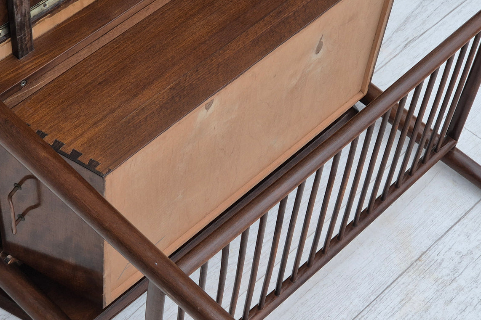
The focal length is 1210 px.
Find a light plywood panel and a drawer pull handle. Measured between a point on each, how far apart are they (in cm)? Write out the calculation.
Light plywood panel: at (245, 129), depth ≈ 140.6 cm
Drawer pull handle: at (12, 209), depth ≈ 132.6 cm
Gap in the image plane ≈ 27.3 cm
Depth gap = 140.6 − 132.6 = 8.0 cm
Total distance = √(gap in the image plane² + depth gap²) = √(27.3² + 8.0²) = 28.4 cm
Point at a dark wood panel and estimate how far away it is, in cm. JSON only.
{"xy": [47, 227], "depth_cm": 135.1}
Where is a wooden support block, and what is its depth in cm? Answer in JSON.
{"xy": [19, 8], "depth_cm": 119.4}
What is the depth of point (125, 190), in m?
1.269
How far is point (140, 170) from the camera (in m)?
1.267
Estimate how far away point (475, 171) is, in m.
1.624
